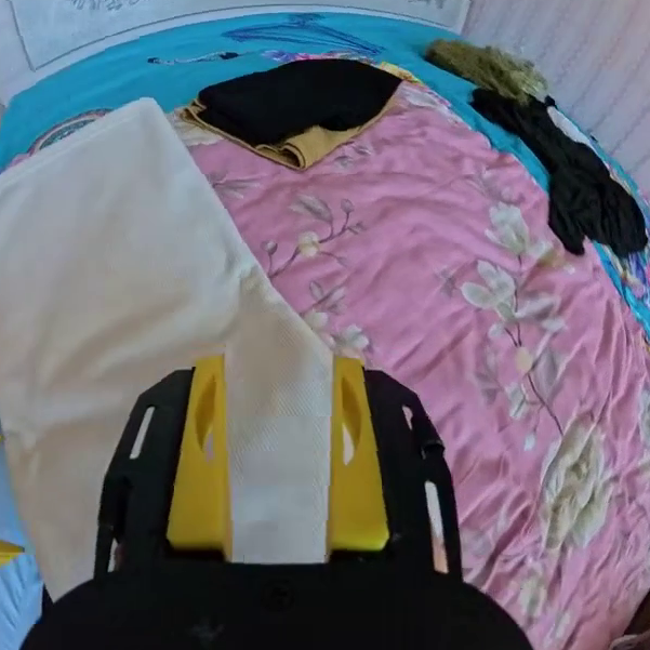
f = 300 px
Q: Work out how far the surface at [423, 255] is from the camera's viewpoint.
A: approx. 287 mm
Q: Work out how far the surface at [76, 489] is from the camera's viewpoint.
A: approx. 127 mm
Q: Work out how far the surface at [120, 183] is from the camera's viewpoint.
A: approx. 190 mm
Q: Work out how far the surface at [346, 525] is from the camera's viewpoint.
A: approx. 58 mm
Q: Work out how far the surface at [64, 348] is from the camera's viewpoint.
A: approx. 151 mm
